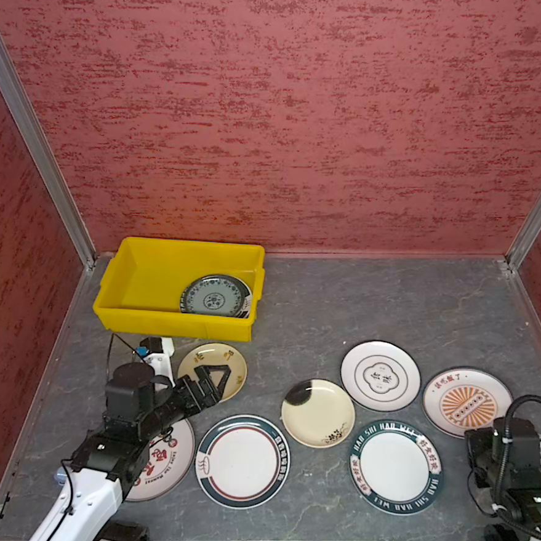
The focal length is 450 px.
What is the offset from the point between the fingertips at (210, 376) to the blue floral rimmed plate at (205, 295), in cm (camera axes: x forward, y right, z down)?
31.8, -6.4, -15.3
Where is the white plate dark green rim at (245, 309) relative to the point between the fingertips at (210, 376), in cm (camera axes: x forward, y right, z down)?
28.5, 3.9, -11.6
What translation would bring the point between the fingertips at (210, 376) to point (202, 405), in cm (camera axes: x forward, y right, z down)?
-10.3, 0.3, 2.8
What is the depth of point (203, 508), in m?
0.823
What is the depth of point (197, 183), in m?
1.100
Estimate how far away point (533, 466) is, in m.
0.653
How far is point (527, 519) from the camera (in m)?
0.597
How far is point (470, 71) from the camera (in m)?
0.895
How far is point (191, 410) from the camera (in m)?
0.721
